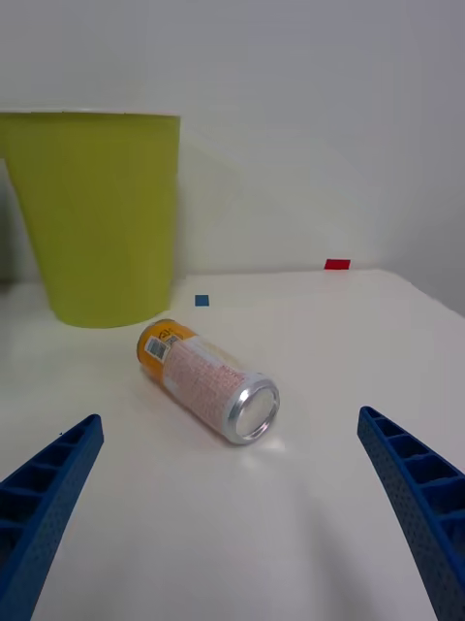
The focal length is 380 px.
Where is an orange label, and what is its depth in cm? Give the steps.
Pixel: (152, 347)
Endpoints: (145, 367), (177, 323)
Size in the image = sqrt((177 - 145)^2 + (367 - 323)^2) = 54 px
True size: about 4.9 cm
Distance = focal length * true size / size in the image = 380 * 4.9 / 54 = 34.5 cm
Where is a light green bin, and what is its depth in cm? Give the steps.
Pixel: (99, 214)
Endpoints: (89, 114), (89, 326)
Size in the image = 326 - 114 = 212 px
True size: about 22.8 cm
Distance = focal length * true size / size in the image = 380 * 22.8 / 212 = 40.9 cm
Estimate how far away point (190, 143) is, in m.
0.526
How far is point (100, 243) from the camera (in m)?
0.403
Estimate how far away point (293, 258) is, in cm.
63.7
